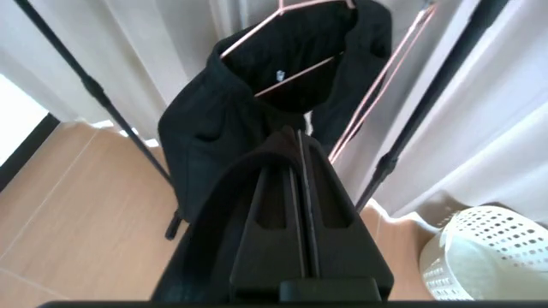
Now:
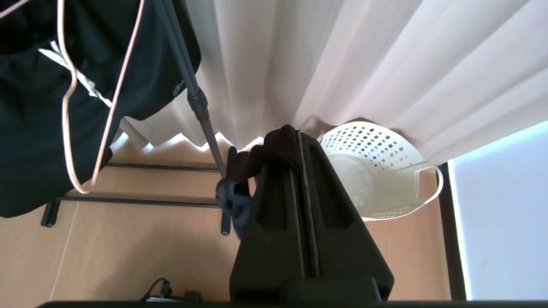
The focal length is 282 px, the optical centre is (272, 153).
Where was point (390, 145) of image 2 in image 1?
[533, 240]
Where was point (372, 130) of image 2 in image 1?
[510, 219]
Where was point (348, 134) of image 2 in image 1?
[478, 217]
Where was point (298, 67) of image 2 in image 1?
[458, 144]
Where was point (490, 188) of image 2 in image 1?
out of view
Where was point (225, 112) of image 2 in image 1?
[357, 171]
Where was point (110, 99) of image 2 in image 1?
hidden
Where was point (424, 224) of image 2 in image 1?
out of view
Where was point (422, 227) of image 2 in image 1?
out of view
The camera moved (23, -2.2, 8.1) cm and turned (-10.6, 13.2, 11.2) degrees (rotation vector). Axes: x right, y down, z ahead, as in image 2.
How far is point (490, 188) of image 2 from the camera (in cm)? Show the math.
Same point in image 1: out of view, so can't triangulate
Depth by eye ≈ 107.8 cm
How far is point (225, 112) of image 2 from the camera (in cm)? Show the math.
Same point in image 1: (357, 171)
Lens distortion: small
Corrected for the turn = (357, 171) rotated by (10.6, -13.2, -11.2) degrees = (287, 109)
Shift in x = 287 − 225 = 62 px
Pixels from centre = 287 − 272 = 15 px
Depth = (focal length × move right − pixels from centre × move ahead) ÷ shift = (282 × 23 − 15 × 8.1) ÷ 62 = (6486 − 121.5) ÷ 62 = 6364.5 ÷ 62 = 102.7 cm
